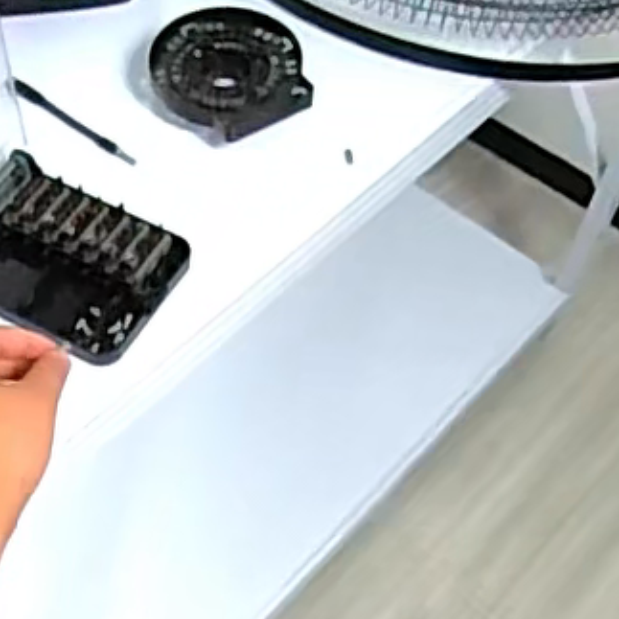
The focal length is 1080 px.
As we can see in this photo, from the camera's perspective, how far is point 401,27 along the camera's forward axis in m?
1.062

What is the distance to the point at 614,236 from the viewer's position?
1.965 meters

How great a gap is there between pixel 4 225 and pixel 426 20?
0.525 m

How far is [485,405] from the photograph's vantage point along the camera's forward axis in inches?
69.52

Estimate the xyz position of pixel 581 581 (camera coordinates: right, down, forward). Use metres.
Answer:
(0.391, 0.393, 1.599)

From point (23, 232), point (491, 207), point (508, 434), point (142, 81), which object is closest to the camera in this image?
point (23, 232)

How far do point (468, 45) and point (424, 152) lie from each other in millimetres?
251

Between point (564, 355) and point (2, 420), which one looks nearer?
point (2, 420)

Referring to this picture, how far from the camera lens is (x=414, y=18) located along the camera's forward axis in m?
1.062

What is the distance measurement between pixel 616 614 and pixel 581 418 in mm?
325

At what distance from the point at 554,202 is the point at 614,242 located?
0.133 metres

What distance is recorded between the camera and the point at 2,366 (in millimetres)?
557

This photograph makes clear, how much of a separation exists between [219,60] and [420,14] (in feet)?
1.030

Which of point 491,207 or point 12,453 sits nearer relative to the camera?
point 12,453

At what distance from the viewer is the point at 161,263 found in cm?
71.4

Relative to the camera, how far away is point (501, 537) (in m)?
1.635

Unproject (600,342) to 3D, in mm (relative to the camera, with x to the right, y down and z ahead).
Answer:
(488, 55, 1863)

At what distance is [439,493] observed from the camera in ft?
5.438

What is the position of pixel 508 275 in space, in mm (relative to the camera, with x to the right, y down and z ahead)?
(320, -56, 1771)

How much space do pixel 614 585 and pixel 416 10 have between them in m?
0.934

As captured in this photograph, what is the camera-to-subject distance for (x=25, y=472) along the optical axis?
500mm

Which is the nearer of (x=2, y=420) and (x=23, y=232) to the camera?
(x=2, y=420)

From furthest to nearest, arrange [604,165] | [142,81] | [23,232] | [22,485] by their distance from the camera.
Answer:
[604,165] → [142,81] → [23,232] → [22,485]
